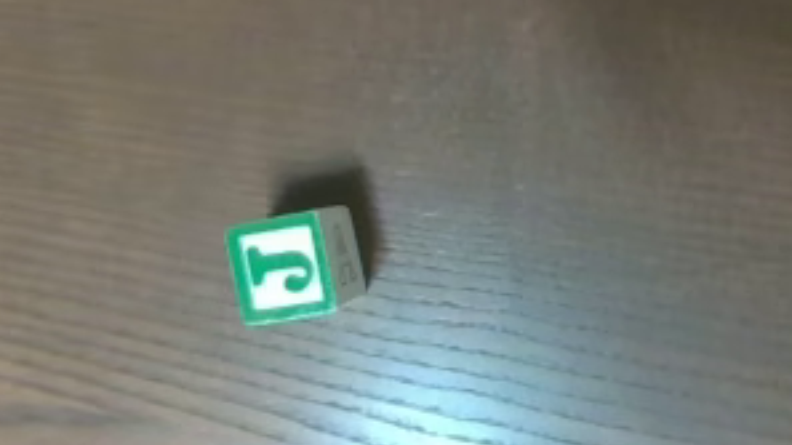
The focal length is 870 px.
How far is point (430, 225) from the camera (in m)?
0.272
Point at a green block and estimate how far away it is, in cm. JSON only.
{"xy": [297, 273], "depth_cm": 24.7}
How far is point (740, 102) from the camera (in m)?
0.250
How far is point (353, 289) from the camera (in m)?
0.268
